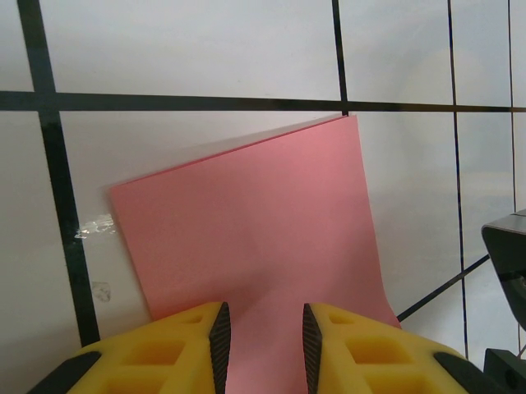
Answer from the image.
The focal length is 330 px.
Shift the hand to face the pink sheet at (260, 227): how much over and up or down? Just 0.002 m to the left and 0.018 m up.
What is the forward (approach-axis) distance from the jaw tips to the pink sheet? 0.021 m from the fingertips.
